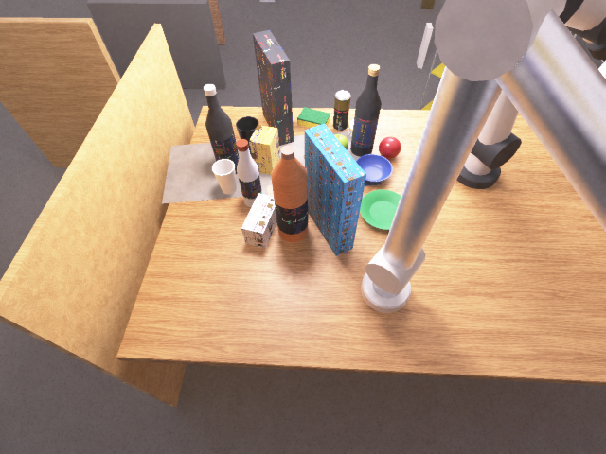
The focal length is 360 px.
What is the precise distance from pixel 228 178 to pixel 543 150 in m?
1.057

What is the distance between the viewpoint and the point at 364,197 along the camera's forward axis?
1081 mm

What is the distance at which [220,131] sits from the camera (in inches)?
40.11

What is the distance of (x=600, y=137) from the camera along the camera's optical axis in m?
0.328

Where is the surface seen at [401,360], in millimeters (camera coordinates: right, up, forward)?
(227, -310, 823)

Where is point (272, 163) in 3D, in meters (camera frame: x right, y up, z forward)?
(-0.097, 0.202, 1.122)

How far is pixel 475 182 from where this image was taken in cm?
109.3

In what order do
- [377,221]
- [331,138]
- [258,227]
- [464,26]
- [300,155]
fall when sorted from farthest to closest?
[300,155], [377,221], [258,227], [331,138], [464,26]

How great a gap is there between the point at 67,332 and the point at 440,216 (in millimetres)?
998

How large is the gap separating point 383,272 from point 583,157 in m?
0.463

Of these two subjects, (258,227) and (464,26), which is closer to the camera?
(464,26)

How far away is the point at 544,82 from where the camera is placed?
0.337m

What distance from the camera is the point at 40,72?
5.349 feet

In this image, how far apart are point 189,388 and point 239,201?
2.746 feet

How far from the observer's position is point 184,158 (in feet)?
3.999

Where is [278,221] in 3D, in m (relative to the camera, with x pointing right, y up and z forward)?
(-0.065, 0.014, 0.964)

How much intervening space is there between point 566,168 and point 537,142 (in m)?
1.059

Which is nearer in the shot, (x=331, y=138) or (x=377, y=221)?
(x=331, y=138)

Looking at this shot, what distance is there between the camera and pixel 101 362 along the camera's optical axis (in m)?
0.892

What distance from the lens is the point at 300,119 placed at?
1.284m

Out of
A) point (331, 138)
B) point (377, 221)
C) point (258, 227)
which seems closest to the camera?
point (331, 138)

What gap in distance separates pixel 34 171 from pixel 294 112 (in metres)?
1.774
